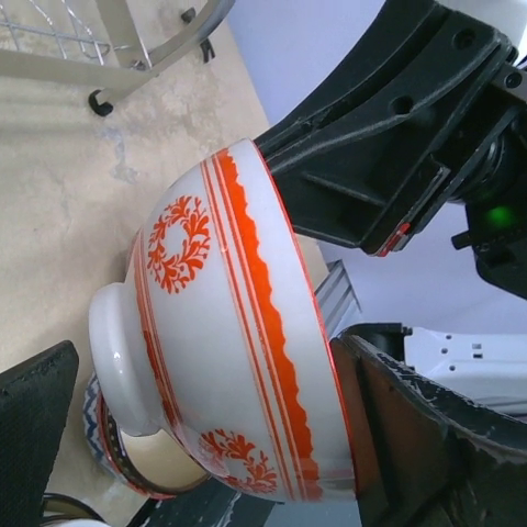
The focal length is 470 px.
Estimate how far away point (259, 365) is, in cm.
10.8
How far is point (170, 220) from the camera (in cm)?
12.6
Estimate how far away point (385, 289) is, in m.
0.783
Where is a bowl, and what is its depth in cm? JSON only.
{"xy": [213, 357], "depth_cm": 11.1}
